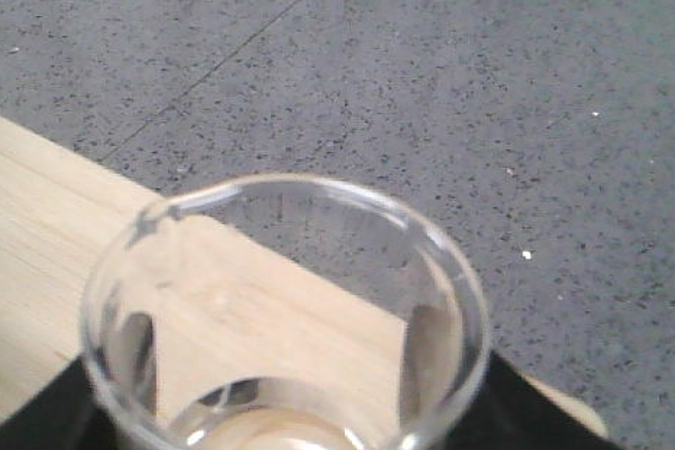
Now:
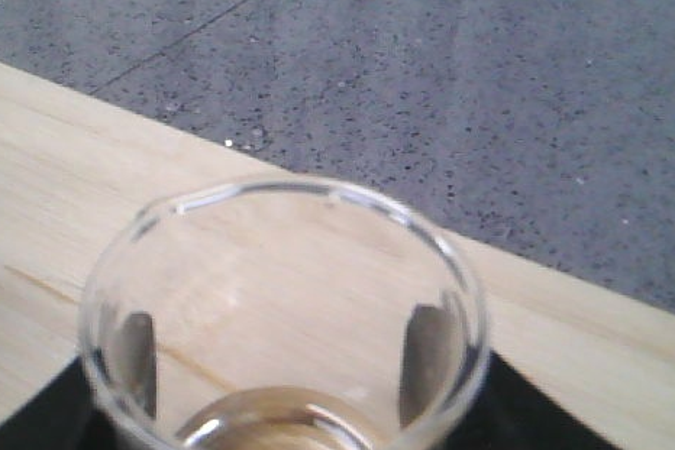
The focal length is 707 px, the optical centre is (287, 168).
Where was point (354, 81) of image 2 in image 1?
[341, 141]
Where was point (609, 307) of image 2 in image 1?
hidden
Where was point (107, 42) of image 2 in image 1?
[123, 93]
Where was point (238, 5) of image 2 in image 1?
[239, 48]
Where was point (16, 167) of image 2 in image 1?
[57, 251]
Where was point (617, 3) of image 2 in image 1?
[584, 52]
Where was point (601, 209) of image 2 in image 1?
[541, 284]
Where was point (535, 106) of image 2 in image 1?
[497, 172]
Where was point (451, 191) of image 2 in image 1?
hidden
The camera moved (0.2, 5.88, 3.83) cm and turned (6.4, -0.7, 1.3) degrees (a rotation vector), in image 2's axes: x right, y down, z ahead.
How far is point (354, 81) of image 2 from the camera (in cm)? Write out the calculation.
In image 1: (341, 141)
Lens distortion: small
Without the rotation = (341, 141) rotated by (-6.4, 0.7, -1.3) degrees = (350, 219)
Parallax in y = 219 - 81 = 138 px
Pixels from centre = 219 - 168 = 51 px
Depth = (focal length * move down - pixels from centre * move ahead) / parallax = (707 * 5.88 - 51 * 3.83) / 138 = (4157.16 - 195.33) / 138 = 3961.83 / 138 = 28.7 cm
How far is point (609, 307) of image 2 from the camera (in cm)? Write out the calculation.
In image 1: hidden, so can't triangulate
Estimated depth ≈ 16.6 cm
